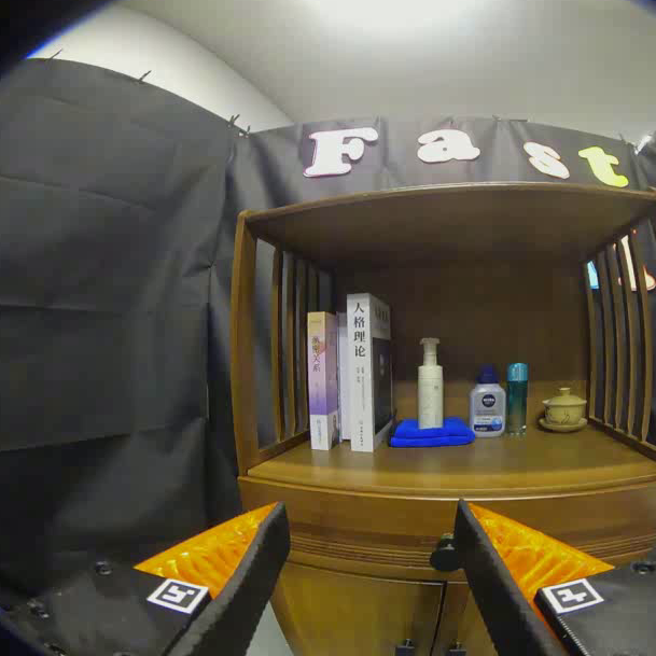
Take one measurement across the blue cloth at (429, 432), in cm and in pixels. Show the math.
True span ≈ 12.6 cm
Opposite edges: (392, 434), (470, 430)
Span in the image = sqrt((470 - 392)^2 + (434 - 430)^2) = 78 px
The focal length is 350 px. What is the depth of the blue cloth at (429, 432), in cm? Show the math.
Depth = focal length * true span / span in the image = 350 * 12.6 / 78 = 56.5 cm
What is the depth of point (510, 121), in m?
0.974
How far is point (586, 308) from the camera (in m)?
0.622
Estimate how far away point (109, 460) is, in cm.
67.0
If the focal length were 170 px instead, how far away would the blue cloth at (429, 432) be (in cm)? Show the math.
Depth = focal length * true span / span in the image = 170 * 12.6 / 78 = 27.5 cm
